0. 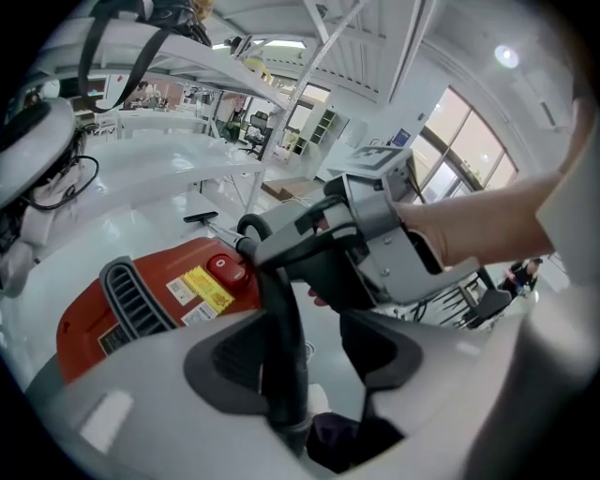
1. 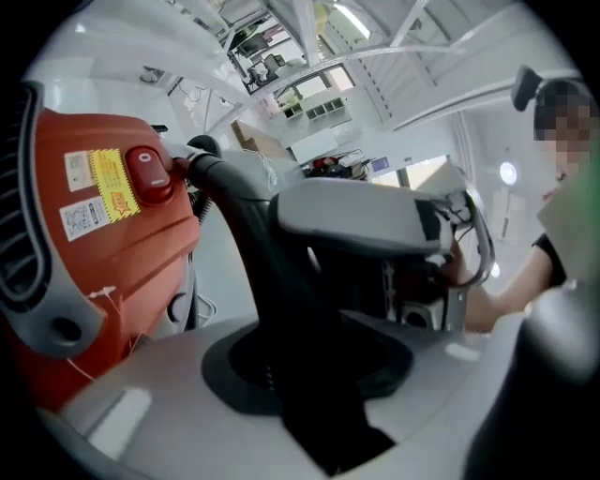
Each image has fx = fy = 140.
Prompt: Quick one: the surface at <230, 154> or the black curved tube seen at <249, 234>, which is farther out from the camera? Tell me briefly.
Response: The surface at <230, 154>, by depth.

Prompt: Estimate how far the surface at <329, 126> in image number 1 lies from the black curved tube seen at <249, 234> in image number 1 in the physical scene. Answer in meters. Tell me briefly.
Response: Looks like 3.87 m.

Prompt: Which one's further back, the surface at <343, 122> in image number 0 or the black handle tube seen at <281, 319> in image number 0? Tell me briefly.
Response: The surface at <343, 122> in image number 0 sits farther back.

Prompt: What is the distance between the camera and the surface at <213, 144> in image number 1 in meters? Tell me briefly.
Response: It's 0.25 m away.

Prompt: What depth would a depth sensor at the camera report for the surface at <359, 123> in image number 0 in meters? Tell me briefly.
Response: 2.75 m from the camera.

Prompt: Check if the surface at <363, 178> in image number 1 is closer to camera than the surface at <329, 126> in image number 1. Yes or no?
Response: No

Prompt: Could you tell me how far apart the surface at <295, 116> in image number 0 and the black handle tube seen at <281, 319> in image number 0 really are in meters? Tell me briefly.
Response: Somewhere around 5.11 m.

